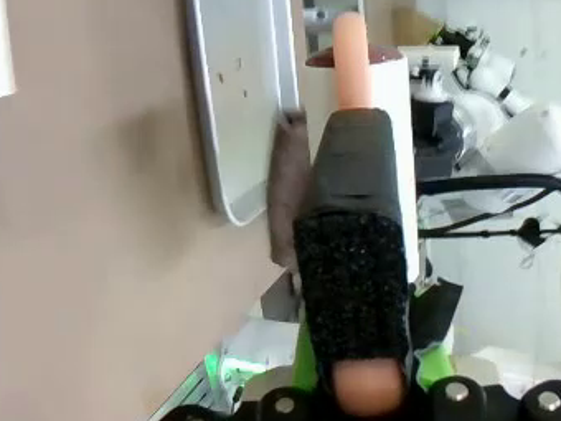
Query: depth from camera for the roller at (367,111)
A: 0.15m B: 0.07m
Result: A
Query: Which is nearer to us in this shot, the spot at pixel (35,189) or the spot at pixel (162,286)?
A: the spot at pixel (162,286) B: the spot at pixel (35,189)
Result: B
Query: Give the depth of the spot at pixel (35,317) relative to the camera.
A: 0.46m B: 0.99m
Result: A
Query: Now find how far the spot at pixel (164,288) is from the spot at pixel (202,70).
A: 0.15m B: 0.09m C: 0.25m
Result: C
